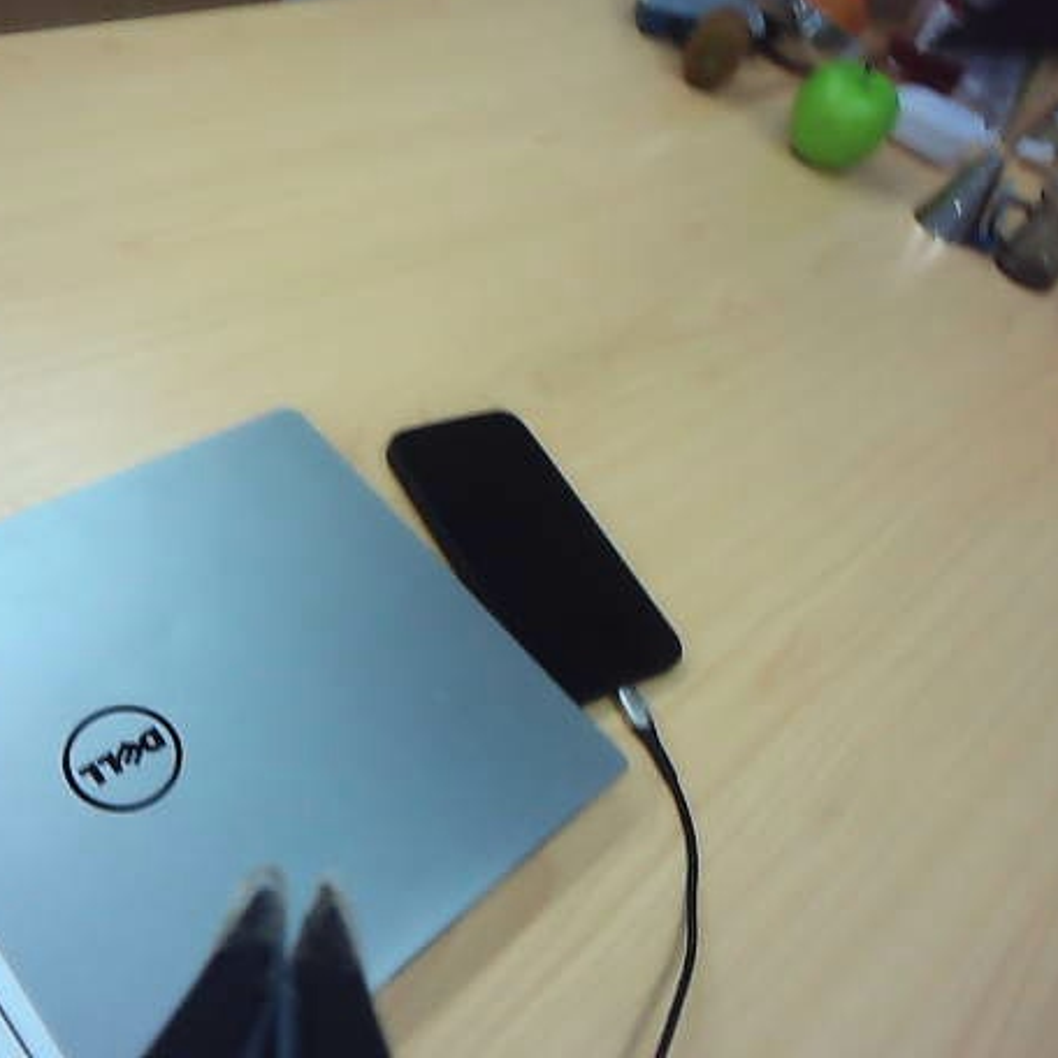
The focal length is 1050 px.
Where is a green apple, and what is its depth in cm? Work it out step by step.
Pixel: (848, 114)
Edge pixels: (796, 92), (886, 141)
Span in pixels = √((886 − 796)² + (141 − 92)²) = 102 px
True span ≈ 8.0 cm
Depth = focal length × true span ÷ span in pixels = 1050 × 8.0 ÷ 102 = 82.4 cm
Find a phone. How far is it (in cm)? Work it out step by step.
Pixel: (534, 553)
Edge pixels: (436, 422), (626, 686)
Span in pixels = √((626 − 436)² + (686 − 422)²) = 325 px
True span ≈ 16.2 cm
Depth = focal length × true span ÷ span in pixels = 1050 × 16.2 ÷ 325 = 52.3 cm
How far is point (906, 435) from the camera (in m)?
0.652
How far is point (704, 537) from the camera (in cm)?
54.6
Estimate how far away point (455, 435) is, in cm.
53.1
